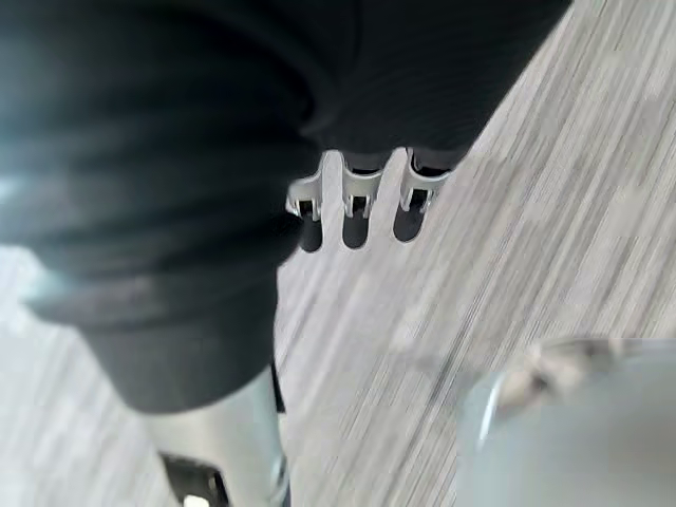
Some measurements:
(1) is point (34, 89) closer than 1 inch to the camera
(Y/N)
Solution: N
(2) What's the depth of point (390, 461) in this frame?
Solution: roughly 574 millimeters
